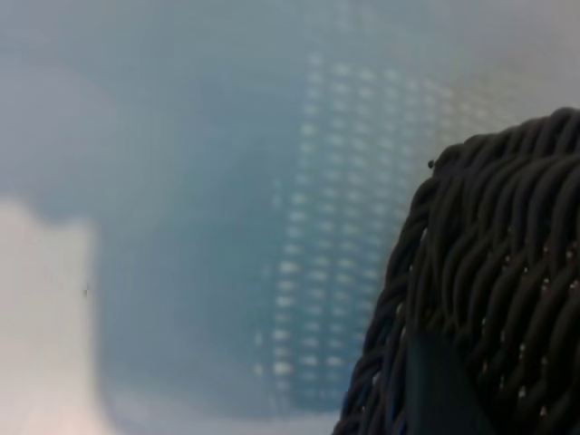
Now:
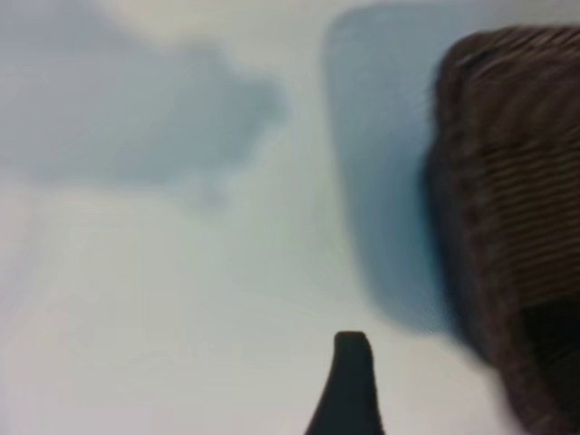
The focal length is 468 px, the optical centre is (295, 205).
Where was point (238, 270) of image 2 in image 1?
[131, 283]
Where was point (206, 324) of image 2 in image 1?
[53, 363]
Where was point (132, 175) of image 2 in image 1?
out of view
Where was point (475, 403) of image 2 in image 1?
out of view
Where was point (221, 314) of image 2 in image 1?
[84, 348]
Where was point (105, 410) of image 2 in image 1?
out of view
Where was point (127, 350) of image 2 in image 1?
out of view
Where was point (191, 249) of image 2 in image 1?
[60, 235]
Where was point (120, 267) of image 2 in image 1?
out of view
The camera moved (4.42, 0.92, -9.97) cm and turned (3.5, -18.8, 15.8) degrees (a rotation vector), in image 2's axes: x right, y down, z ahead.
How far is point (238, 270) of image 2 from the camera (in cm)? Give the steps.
In image 1: (131, 283)
Lens distortion: small
With the camera's turn undone = (131, 283) rotated by (-3.5, 18.8, -15.8) degrees = (318, 328)
Parallax in x = 318 - 238 = 80 px
Pixels from centre = 318 - 295 = 23 px
Depth = (focal length · move right - pixels from centre · move ahead) / parallax = (468 · 4.42 - 23 · (-9.97)) / 80 = (2068.56 - (-229.31)) / 80 = 2297.87 / 80 = 28.7 cm
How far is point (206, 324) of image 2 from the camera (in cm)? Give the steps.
In image 1: (53, 363)
Lens distortion: small
With the camera's turn undone = (53, 363) rotated by (-3.5, 18.8, -15.8) degrees = (270, 416)
Parallax in y = 416 - 324 = 92 px
Pixels from centre = 416 - 205 = 211 px
Depth = (focal length · move down - pixels from centre · move ahead) / parallax = (468 · 0.92 - 211 · (-9.97)) / 92 = (430.56 - (-2103.67)) / 92 = 2534.23 / 92 = 27.5 cm
